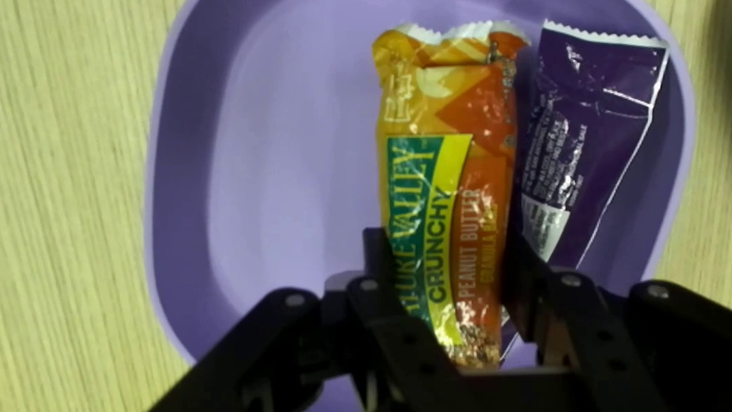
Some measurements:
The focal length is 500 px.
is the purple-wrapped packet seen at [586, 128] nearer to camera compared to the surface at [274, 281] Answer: yes
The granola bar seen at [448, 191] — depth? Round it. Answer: 0.14 m
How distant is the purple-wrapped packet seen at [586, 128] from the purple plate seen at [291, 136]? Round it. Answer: 0.11 m
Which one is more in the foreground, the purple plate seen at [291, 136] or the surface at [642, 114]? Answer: the surface at [642, 114]
